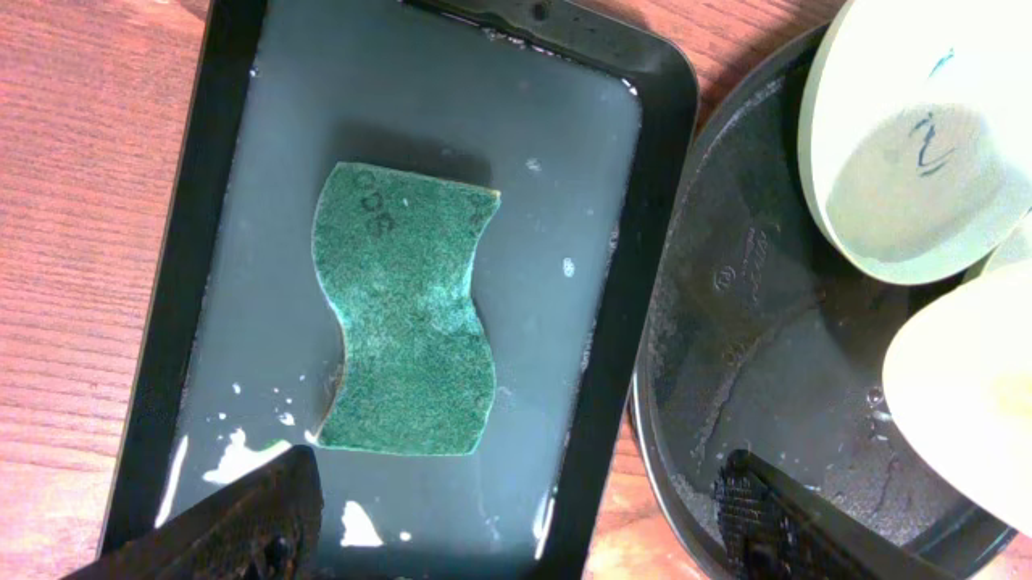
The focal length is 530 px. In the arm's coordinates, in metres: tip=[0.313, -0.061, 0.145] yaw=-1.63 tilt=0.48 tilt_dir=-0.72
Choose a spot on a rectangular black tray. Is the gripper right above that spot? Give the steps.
Rectangular black tray: pixel (645, 211)
Going straight down, the gripper lands at: (422, 346)
Offset right in the image ≈ 0.105 m
Offset up in the image ≈ 0.059 m
Image right, in the arm's axes = (cos(yaw), sin(yaw)) = (cos(-1.63), sin(-1.63)) = (-0.059, -0.998)
Image up, in the arm's axes = (-sin(yaw), cos(yaw)) = (0.998, -0.059)
Move = offset right × image right + offset up × image up = 0.105 × (-0.059, -0.998) + 0.059 × (0.998, -0.059) = (0.053, -0.108) m
Goal = tip + move = (0.313, -0.061) + (0.053, -0.108) = (0.366, -0.169) m
Length of the move = √(0.053² + (-0.108)²) = 0.120 m
Lined up (within 0.02 m)? 0.120 ≥ 0.02, so no
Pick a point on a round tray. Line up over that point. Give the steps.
Round tray: pixel (758, 324)
Going straight down, the gripper lands at: (422, 346)
Offset right in the image ≈ 0.187 m
Offset up in the image ≈ 0.001 m
Image right, in the arm's axes = (cos(yaw), sin(yaw)) = (cos(-1.63), sin(-1.63)) = (-0.059, -0.998)
Image up, in the arm's axes = (-sin(yaw), cos(yaw)) = (0.998, -0.059)
Move = offset right × image right + offset up × image up = 0.187 × (-0.059, -0.998) + 0.001 × (0.998, -0.059) = (-0.010, -0.187) m
Goal = tip + move = (0.313, -0.061) + (-0.010, -0.187) = (0.303, -0.248) m
Length of the move = √((-0.010)² + (-0.187)²) = 0.187 m
Lined up before moving (within 0.02 m)? 0.187 ≥ 0.02, so no
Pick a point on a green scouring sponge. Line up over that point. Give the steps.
Green scouring sponge: pixel (405, 306)
Going straight down, the gripper lands at: (422, 346)
Offset right in the image ≈ -0.007 m
Offset up in the image ≈ 0.018 m
Image right, in the arm's axes = (cos(yaw), sin(yaw)) = (cos(-1.63), sin(-1.63)) = (-0.059, -0.998)
Image up, in the arm's axes = (-sin(yaw), cos(yaw)) = (0.998, -0.059)
Move = offset right × image right + offset up × image up = -0.007 × (-0.059, -0.998) + 0.018 × (0.998, -0.059) = (0.018, 0.006) m
Goal = tip + move = (0.313, -0.061) + (0.018, 0.006) = (0.331, -0.055) m
Length of the move = √(0.018² + 0.006²) = 0.019 m
Lined up before moving (within 0.02 m)? 0.019 < 0.02, so yes
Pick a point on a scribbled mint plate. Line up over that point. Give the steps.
Scribbled mint plate: pixel (911, 136)
Going straight down, the gripper lands at: (422, 346)
Offset right in the image ≈ 0.273 m
Offset up in the image ≈ 0.108 m
Image right, in the arm's axes = (cos(yaw), sin(yaw)) = (cos(-1.63), sin(-1.63)) = (-0.059, -0.998)
Image up, in the arm's axes = (-sin(yaw), cos(yaw)) = (0.998, -0.059)
Move = offset right × image right + offset up × image up = 0.273 × (-0.059, -0.998) + 0.108 × (0.998, -0.059) = (0.092, -0.279) m
Goal = tip + move = (0.313, -0.061) + (0.092, -0.279) = (0.405, -0.340) m
Length of the move = √(0.092² + (-0.279)²) = 0.294 m
Lined up before moving (within 0.02 m)? 0.294 ≥ 0.02, so no
